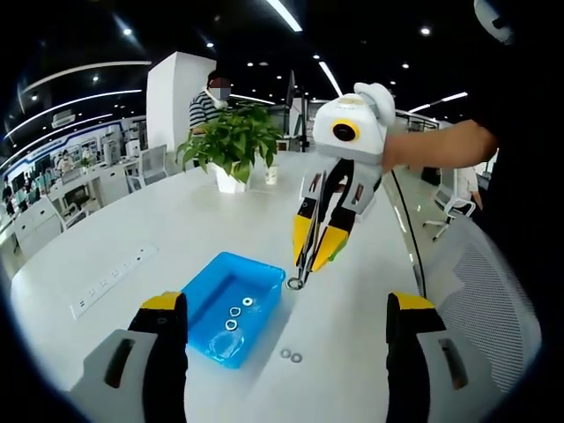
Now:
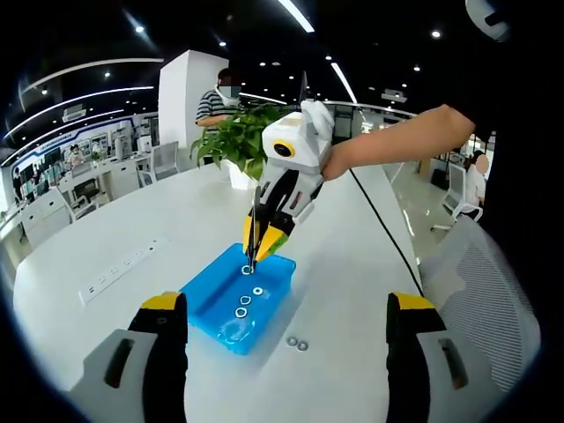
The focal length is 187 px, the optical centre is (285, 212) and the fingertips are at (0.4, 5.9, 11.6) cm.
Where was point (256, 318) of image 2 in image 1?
[247, 331]
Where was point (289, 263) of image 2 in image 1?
[278, 272]
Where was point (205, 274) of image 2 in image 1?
[192, 286]
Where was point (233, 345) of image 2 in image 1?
[223, 361]
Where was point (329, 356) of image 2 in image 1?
[324, 368]
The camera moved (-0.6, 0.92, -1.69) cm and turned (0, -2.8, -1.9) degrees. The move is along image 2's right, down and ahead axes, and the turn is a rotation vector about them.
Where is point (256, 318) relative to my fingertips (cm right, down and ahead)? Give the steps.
In image 1: (247, 331)
Lens distortion: too large to triangulate
Depth by eye ≈ 19.2 cm
Right of the camera ≈ -3.3 cm
Down from the camera ≈ 12.5 cm
Offset = (right, down, depth) - fingertips = (-3.3, 12.5, 19.2) - (0.4, 5.9, 11.6) = (-3.7, 6.6, 7.6) cm
Between the fingers? no
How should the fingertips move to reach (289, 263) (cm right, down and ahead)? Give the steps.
In image 1: (278, 272)
Lens distortion: small
Without the rotation = (278, 272) rotated by (0, 2.8, 1.9) degrees = (285, 272)
Shift in y = 272 - 263 = 9 px, too small to triangulate
Depth by eye ≈ 28.7 cm
Right of the camera ≈ 0.7 cm
Down from the camera ≈ 8.2 cm
Offset = (right, down, depth) - fingertips = (0.7, 8.2, 28.7) - (0.4, 5.9, 11.6) = (0.3, 2.3, 17.1) cm
Between the fingers? no
